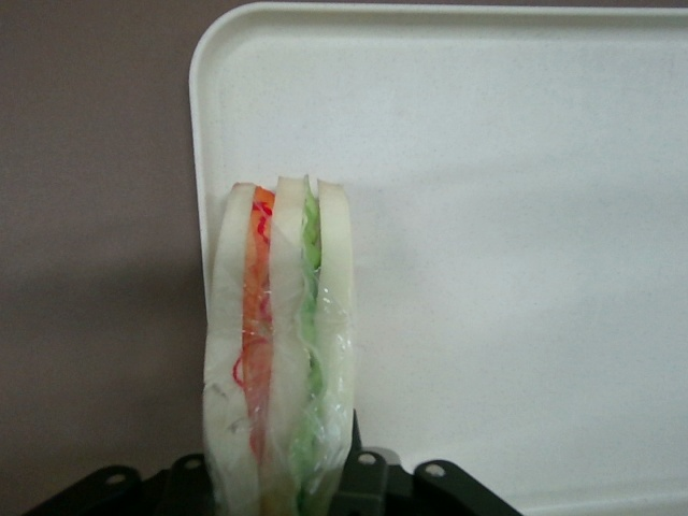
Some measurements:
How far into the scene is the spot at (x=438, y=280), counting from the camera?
Approx. 21.3 centimetres.
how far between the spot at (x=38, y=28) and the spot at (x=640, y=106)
Approx. 29.6 centimetres.
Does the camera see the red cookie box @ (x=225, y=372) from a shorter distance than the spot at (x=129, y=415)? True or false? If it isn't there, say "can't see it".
can't see it
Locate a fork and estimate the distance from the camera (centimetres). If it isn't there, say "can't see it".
can't see it
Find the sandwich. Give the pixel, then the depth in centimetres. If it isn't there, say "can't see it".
(x=277, y=356), 12.3 centimetres
